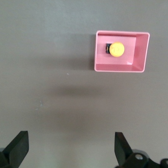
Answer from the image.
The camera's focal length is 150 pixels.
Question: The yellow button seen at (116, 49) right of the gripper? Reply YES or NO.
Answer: YES

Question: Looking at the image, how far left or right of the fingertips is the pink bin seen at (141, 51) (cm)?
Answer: Looks like 19 cm to the right.

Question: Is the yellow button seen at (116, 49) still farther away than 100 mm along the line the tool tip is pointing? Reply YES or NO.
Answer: YES

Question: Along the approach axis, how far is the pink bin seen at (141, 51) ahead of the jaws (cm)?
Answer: 28 cm.

